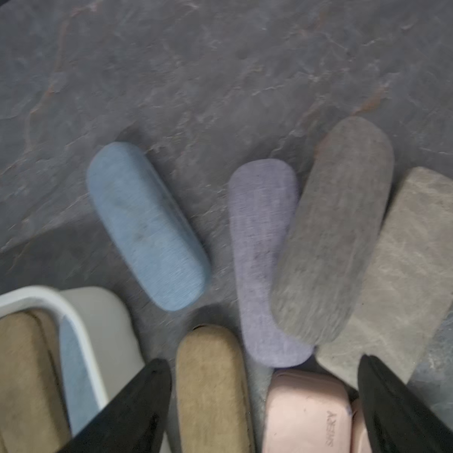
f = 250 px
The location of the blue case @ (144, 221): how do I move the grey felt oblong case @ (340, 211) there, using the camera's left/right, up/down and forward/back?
Left: 15.7 centimetres, down: 0.5 centimetres and forward: 5.2 centimetres
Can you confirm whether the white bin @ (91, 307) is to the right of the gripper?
No
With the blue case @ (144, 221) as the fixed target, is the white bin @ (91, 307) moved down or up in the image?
Up
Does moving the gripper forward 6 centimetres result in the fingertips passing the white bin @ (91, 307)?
No
